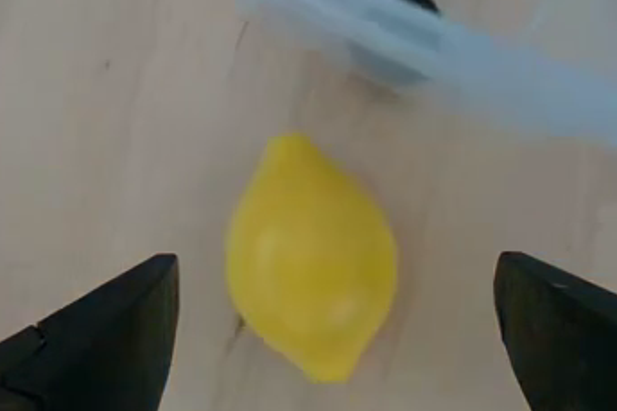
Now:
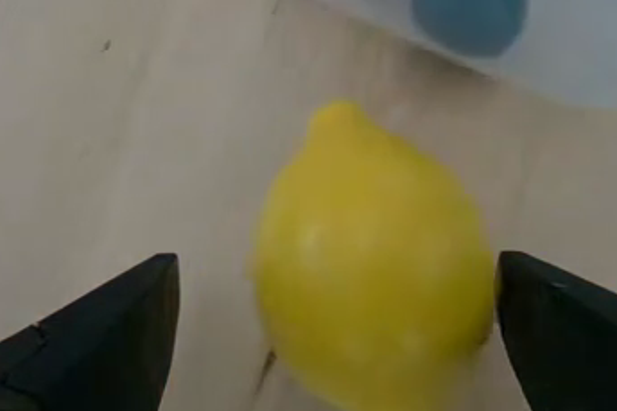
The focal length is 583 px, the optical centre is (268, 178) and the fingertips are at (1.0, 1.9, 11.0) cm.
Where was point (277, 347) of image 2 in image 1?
[245, 316]
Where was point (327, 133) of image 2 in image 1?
[277, 168]
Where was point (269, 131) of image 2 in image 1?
[240, 140]
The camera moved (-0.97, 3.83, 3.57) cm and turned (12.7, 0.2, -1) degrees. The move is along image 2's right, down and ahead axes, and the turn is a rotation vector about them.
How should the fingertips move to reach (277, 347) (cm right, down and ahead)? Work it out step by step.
Match in image 1: (245, 316)
Lens distortion: small
Without the rotation = (245, 316) rotated by (-12.7, -0.2, 1) degrees = (237, 462)
Disparity in y = 462 - 347 = 115 px
Pixels from centre = 462 - 178 = 284 px
Depth = (focal length × move down - pixels from centre × move ahead) / disparity = (583 × 3.83 - 284 × 3.57) / 115 = (2232.89 - 1013.88) / 115 = 1219.01 / 115 = 10.6 cm
Right of the camera = (x - centre x) × depth / focal length = (277 - 268) × 10.6 / 583 = 0.2 cm
Down from the camera = (y - centre y) × depth / focal length = (347 - 178) × 10.6 / 583 = 3.1 cm
Offset = (right, down, depth) - fingertips = (0.2, 3.1, 10.6) - (1.0, 1.9, 11.0) = (-0.8, 1.2, -0.4) cm
Between the fingers? yes
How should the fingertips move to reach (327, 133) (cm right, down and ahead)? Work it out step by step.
Match in image 1: (277, 168)
Lens distortion: small
Without the rotation = (277, 168) rotated by (-12.7, -0.2, 1) degrees = (274, 299)
Disparity in y = 299 - 133 = 166 px
Pixels from centre = 299 - 178 = 121 px
Depth = (focal length × move down - pixels from centre × move ahead) / disparity = (583 × 3.83 - 121 × 3.57) / 166 = (2232.89 - 431.97) / 166 = 1800.92 / 166 = 10.8 cm
Right of the camera = (x - centre x) × depth / focal length = (327 - 268) × 10.8 / 583 = 1.1 cm
Down from the camera = (y - centre y) × depth / focal length = (133 - 178) × 10.8 / 583 = -0.8 cm
Offset = (right, down, depth) - fingertips = (1.1, -0.8, 10.8) - (1.0, 1.9, 11.0) = (0.1, -2.7, -0.2) cm
Between the fingers? no
